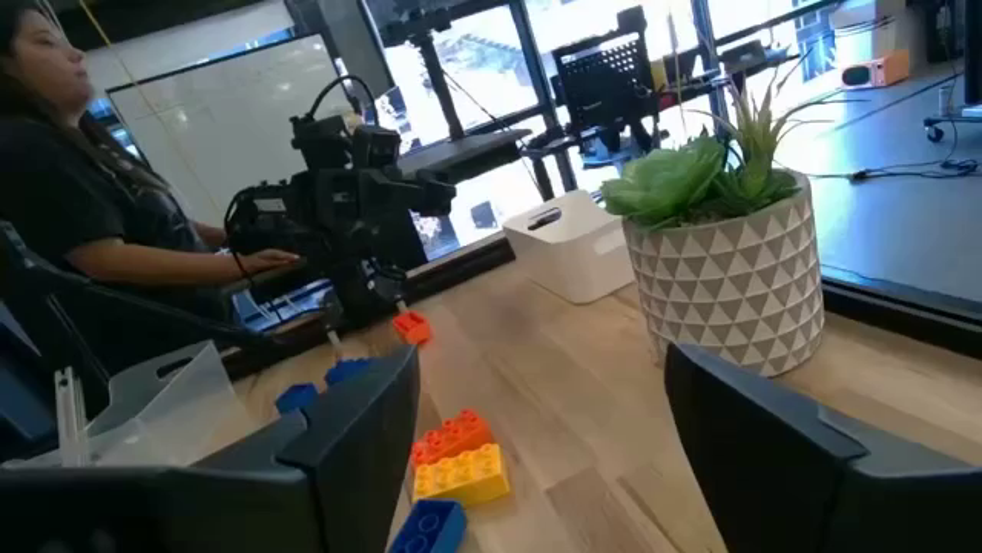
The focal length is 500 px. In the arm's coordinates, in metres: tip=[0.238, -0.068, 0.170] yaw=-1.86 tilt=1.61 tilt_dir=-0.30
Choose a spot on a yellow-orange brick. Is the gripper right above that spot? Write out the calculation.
Yellow-orange brick: pixel (465, 478)
Spot straight below the gripper: below the image
Offset right in the image ≈ -0.088 m
Offset up in the image ≈ 0.180 m
Image right, in the arm's axes = (cos(yaw), sin(yaw)) = (cos(-1.86), sin(-1.86)) = (-0.285, -0.958)
Image up, in the arm's axes = (-sin(yaw), cos(yaw)) = (0.958, -0.285)
Move = offset right × image right + offset up × image up = -0.088 × (-0.285, -0.958) + 0.180 × (0.958, -0.285) = (0.198, 0.033) m
Target = tip + move = (0.238, -0.068) + (0.198, 0.033) = (0.436, -0.035) m
Distance to move = √(0.198² + 0.033²) = 0.201 m
Lined up (within 0.02 m)? 0.201 ≥ 0.02, so no
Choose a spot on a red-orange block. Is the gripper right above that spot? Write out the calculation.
Red-orange block: pixel (462, 437)
Spot straight below the gripper: below the image
Offset right in the image ≈ -0.094 m
Offset up in the image ≈ 0.227 m
Image right, in the arm's axes = (cos(yaw), sin(yaw)) = (cos(-1.86), sin(-1.86)) = (-0.285, -0.958)
Image up, in the arm's axes = (-sin(yaw), cos(yaw)) = (0.958, -0.285)
Move = offset right × image right + offset up × image up = -0.094 × (-0.285, -0.958) + 0.227 × (0.958, -0.285) = (0.244, 0.025) m
Target = tip + move = (0.238, -0.068) + (0.244, 0.025) = (0.482, -0.043) m
Distance to move = √(0.244² + 0.025²) = 0.245 m
Lined up (within 0.02 m)? 0.245 ≥ 0.02, so no
